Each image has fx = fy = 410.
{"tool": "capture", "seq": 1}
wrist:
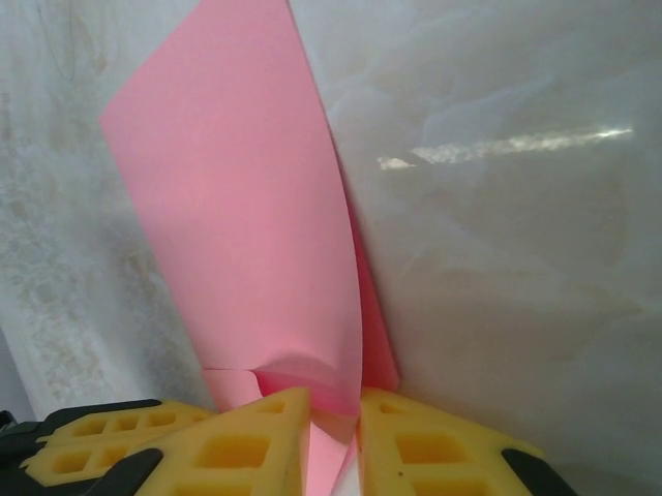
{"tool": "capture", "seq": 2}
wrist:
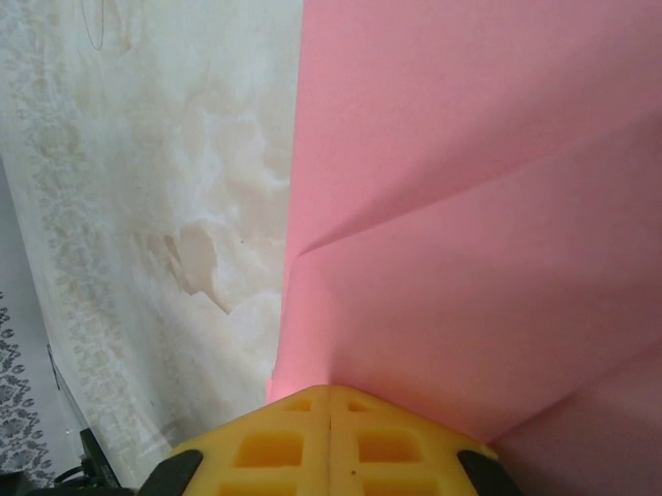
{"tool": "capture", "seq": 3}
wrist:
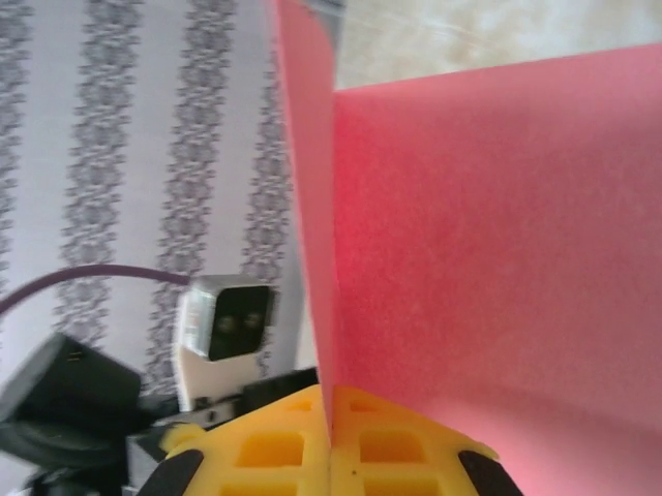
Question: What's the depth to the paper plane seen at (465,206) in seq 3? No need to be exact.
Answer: 147 millimeters

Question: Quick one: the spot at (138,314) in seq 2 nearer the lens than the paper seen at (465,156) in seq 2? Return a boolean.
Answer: false

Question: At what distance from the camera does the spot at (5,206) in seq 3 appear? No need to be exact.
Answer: 681 millimeters

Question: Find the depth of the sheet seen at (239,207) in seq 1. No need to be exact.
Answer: 110 millimeters

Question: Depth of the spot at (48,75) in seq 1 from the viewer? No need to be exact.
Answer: 168 millimeters

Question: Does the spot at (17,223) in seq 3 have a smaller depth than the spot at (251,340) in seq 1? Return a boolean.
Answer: false

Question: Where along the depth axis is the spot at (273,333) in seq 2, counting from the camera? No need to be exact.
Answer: 107 millimeters

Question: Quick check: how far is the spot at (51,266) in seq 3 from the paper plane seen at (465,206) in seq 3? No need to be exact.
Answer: 794 millimeters

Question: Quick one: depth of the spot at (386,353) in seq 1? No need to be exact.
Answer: 91 millimeters

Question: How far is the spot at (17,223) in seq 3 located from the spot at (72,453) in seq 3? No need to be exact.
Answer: 647 millimeters

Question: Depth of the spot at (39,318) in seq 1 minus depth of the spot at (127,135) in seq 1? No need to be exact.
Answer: 178 millimeters

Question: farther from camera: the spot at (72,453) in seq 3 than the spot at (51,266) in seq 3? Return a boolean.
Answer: false

